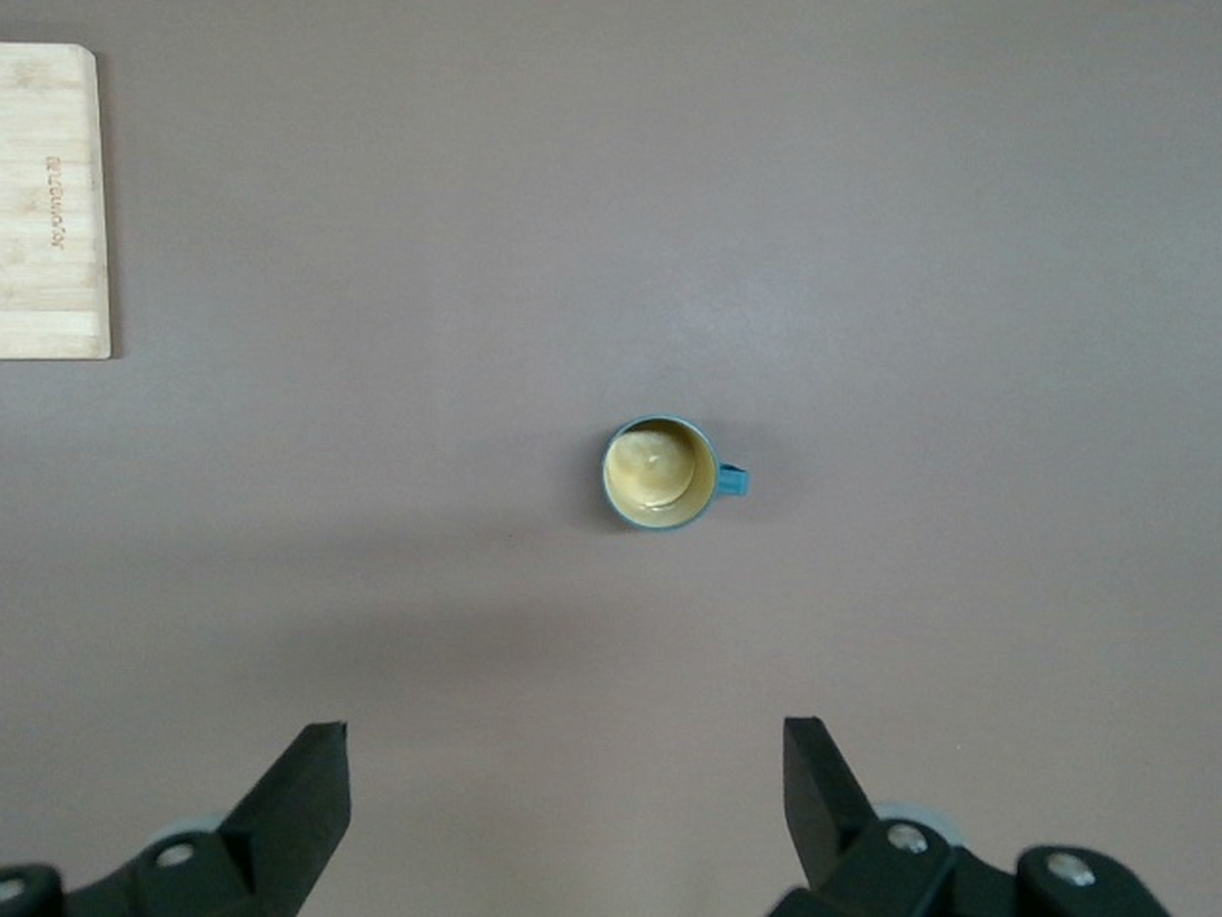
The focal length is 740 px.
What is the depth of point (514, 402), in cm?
60.6
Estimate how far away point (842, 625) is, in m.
0.62
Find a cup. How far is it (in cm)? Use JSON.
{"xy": [663, 472], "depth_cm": 60.9}
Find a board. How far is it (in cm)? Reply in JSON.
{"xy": [52, 211], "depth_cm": 57.4}
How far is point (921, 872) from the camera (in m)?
0.10
